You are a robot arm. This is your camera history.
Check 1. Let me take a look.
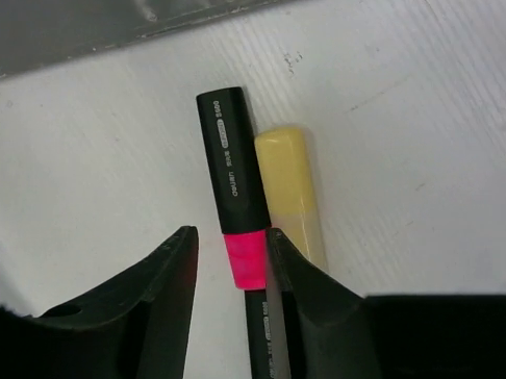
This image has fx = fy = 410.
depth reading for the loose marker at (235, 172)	20.4 centimeters
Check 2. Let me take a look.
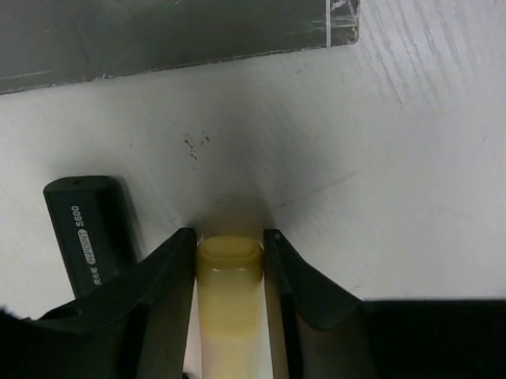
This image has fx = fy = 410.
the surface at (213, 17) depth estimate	10.8 centimeters
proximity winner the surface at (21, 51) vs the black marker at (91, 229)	the surface at (21, 51)
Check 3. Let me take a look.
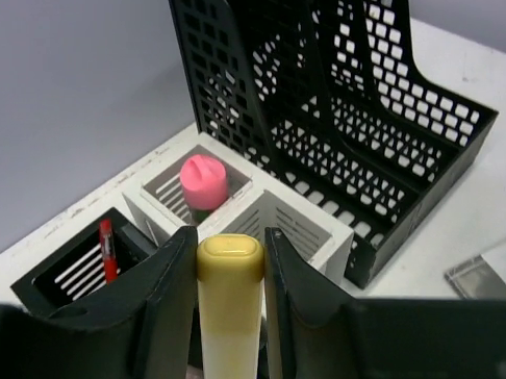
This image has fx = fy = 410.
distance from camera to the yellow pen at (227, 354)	15.2 centimeters
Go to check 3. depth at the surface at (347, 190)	51.8 centimeters
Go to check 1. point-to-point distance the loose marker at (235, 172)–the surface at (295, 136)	3.5 centimeters
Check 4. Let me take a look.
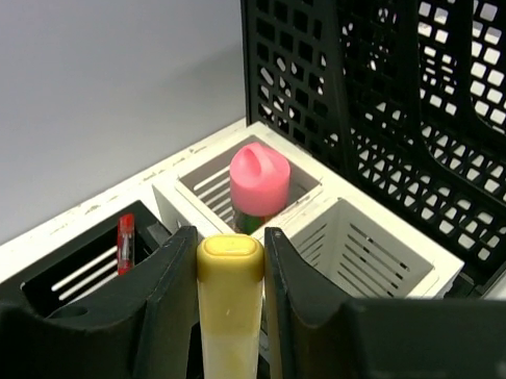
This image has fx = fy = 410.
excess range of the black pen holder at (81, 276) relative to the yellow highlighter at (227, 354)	11.7 centimeters
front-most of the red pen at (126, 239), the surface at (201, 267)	the surface at (201, 267)
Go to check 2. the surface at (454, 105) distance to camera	12.5 centimeters
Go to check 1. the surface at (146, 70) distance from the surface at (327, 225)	12.5 centimeters
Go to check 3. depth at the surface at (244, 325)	14.2 centimeters
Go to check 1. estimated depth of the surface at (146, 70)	21.3 centimeters
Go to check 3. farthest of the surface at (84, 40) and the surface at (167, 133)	the surface at (167, 133)
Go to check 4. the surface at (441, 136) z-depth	46.5 centimeters
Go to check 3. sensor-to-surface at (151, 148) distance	59.0 centimeters
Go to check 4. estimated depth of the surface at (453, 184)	35.8 centimeters
